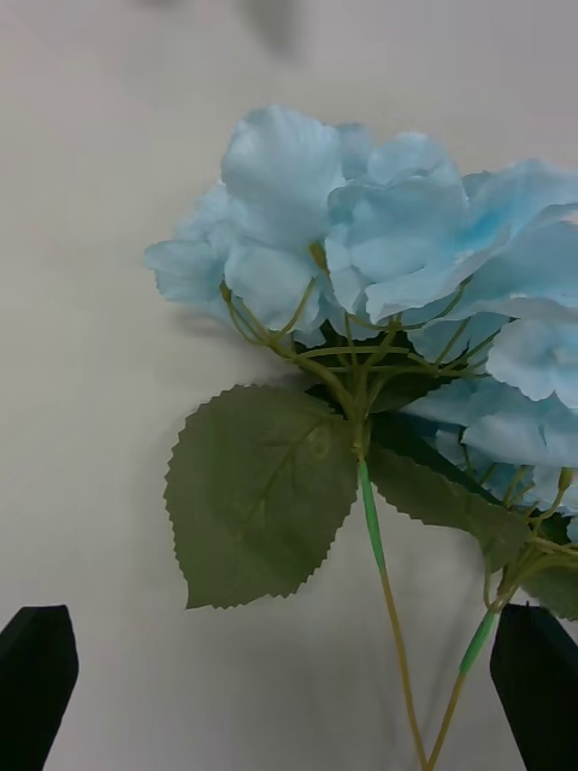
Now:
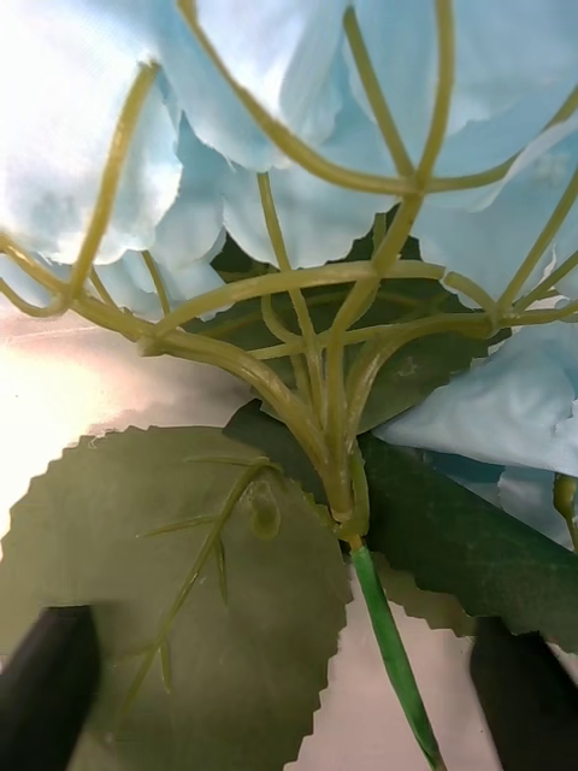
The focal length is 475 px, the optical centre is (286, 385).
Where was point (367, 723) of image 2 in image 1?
[360, 565]
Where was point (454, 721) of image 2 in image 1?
[407, 566]
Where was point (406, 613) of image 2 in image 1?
[386, 503]
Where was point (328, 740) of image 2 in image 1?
[338, 573]
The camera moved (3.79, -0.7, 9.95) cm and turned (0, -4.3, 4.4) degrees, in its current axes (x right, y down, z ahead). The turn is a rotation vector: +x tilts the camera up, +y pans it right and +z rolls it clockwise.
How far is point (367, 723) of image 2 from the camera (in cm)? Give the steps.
Same point in image 1: (360, 565)
Lens distortion: too large to triangulate
Depth by eye: about 12.5 cm
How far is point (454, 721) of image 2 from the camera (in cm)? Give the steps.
Same point in image 1: (407, 566)
Lens distortion: small
With the camera's turn undone = (407, 566) rotated by (0, 4.3, -4.4) degrees = (460, 559)
Shift in y = 559 - 721 = -162 px
Pixels from centre = 559 - 385 = 174 px
Depth = (focal length * move down - pixels from centre * move ahead) / shift = (475 * (-0.7) - 174 * 9.95) / (-162) = (-332.5 - 1731.3) / (-162) = -2063.8 / (-162) = 12.7 cm
